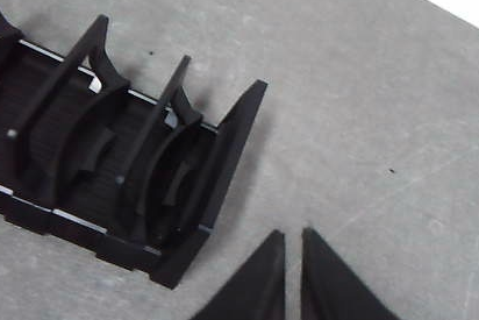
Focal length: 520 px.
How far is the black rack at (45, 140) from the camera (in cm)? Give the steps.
Real size ≈ 12.9 cm
Opposite edges: (10, 220), (100, 15)
Apparent size = √((100 − 10)² + (220 − 15)²) = 224 px
Distance from the camera = focal length × real size ÷ apparent size = 520 × 12.9 ÷ 224 = 29.9 cm
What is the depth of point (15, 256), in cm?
29.3
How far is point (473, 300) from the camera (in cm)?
40.8
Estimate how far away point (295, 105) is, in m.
0.45
